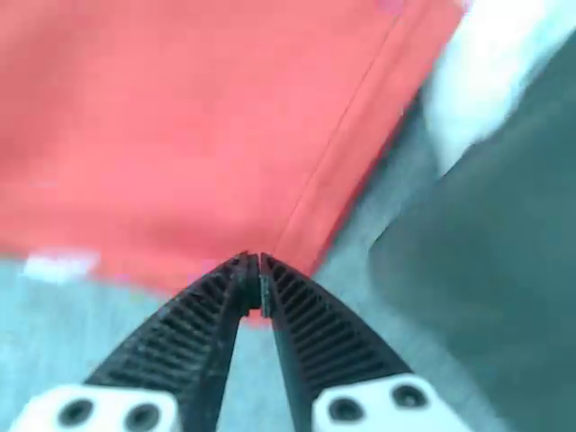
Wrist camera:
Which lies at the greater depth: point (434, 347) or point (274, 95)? point (434, 347)
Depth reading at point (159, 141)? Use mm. 165
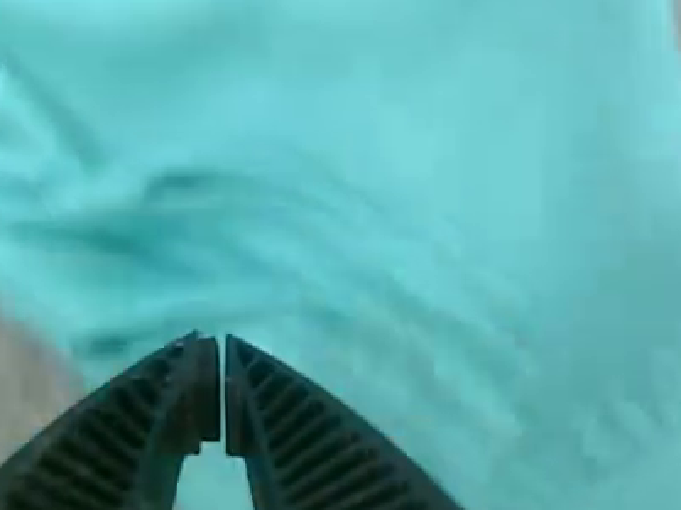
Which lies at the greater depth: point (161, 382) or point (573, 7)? point (573, 7)
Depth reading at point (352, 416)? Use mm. 109
